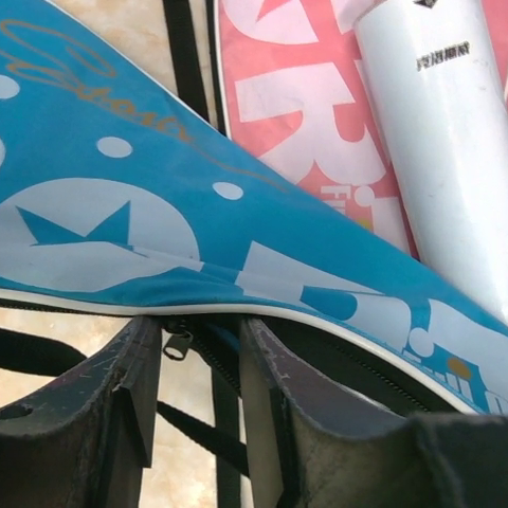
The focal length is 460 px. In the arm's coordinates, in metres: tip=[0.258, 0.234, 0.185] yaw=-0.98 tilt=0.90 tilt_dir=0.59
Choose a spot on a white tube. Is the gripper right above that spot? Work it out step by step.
White tube: pixel (431, 71)
Where the gripper would land: (196, 320)
Error right in the image ≈ 0.120 m
Error up in the image ≈ 0.122 m
Image right, in the arm's axes = (cos(yaw), sin(yaw)) = (cos(-0.98), sin(-0.98)) = (0.557, -0.830)
Image up, in the arm's axes = (-sin(yaw), cos(yaw)) = (0.830, 0.557)
Move = error right * image right + error up * image up = 0.120 * (0.557, -0.830) + 0.122 * (0.830, 0.557) = (0.168, -0.032) m
New position = tip + move = (0.258, 0.234) + (0.168, -0.032) = (0.426, 0.202) m
Distance to move = sqrt(0.168^2 + (-0.032)^2) = 0.171 m
Lined up (within 0.02 m)? 0.171 >= 0.02, so no
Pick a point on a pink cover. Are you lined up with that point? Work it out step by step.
Pink cover: pixel (296, 105)
Where the gripper would land: (196, 320)
Error right in the image ≈ 0.060 m
Error up in the image ≈ 0.122 m
Image right, in the arm's axes = (cos(yaw), sin(yaw)) = (cos(-0.98), sin(-0.98)) = (0.557, -0.830)
Image up, in the arm's axes = (-sin(yaw), cos(yaw)) = (0.830, 0.557)
Move = error right * image right + error up * image up = 0.060 * (0.557, -0.830) + 0.122 * (0.830, 0.557) = (0.135, 0.018) m
New position = tip + move = (0.258, 0.234) + (0.135, 0.018) = (0.393, 0.252) m
Distance to move = sqrt(0.135^2 + 0.018^2) = 0.136 m
Lined up (within 0.02 m)? 0.136 >= 0.02, so no
